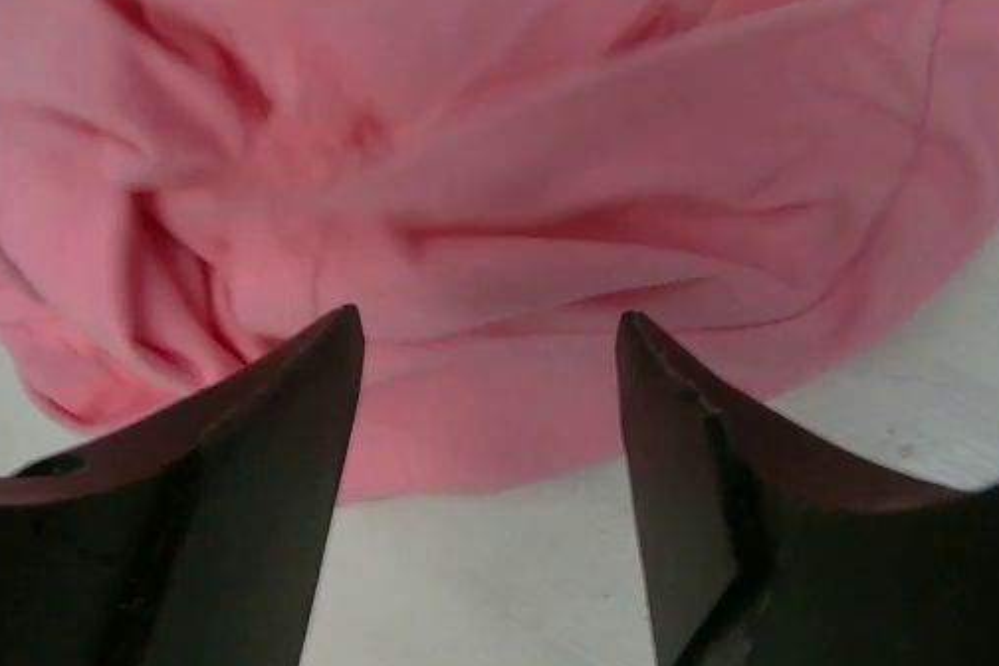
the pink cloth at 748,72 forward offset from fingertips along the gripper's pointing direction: 2.9 inches
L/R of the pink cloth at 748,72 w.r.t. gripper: right
